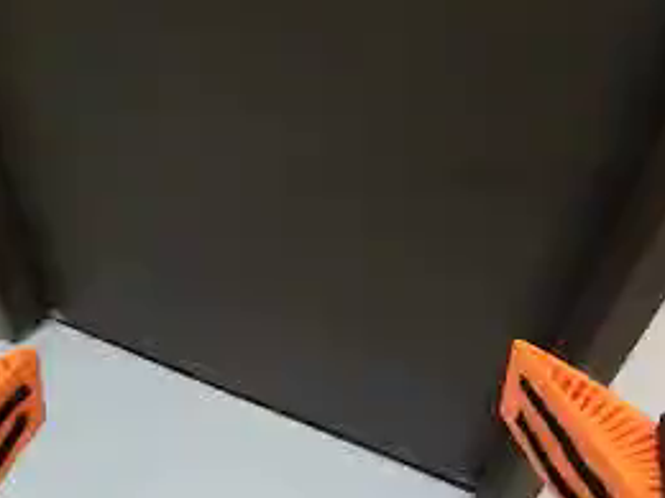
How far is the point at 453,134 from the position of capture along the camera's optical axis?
0.64 metres

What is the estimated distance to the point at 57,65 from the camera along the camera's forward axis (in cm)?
77.0

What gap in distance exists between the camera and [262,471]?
1.01m

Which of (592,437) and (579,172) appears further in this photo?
(579,172)

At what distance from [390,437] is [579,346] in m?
0.40

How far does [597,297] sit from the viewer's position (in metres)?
0.67

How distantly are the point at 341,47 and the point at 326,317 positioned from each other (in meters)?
0.40

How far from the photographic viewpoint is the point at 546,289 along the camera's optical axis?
0.72m

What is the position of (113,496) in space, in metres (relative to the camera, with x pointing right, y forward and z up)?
(-0.345, 0.945, -0.390)

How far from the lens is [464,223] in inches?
27.53

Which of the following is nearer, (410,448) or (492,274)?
(492,274)

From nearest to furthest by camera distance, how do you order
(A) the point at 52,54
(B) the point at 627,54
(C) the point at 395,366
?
(B) the point at 627,54 → (A) the point at 52,54 → (C) the point at 395,366

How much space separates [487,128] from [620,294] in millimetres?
208

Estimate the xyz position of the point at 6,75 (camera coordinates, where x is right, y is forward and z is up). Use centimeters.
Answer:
(-46.2, 81.1, 24.7)

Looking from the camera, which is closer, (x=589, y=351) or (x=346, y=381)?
(x=589, y=351)

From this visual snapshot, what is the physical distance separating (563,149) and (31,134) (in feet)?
2.36

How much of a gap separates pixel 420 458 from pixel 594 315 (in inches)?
17.50

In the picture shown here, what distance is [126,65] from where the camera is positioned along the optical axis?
0.73 metres

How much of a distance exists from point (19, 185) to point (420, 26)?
2.317ft

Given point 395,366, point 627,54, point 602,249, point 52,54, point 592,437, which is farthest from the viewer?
point 395,366

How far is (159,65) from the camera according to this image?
71.4 cm

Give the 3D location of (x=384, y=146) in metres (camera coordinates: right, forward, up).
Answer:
(0.055, 0.673, 0.112)

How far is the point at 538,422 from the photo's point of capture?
0.555 feet
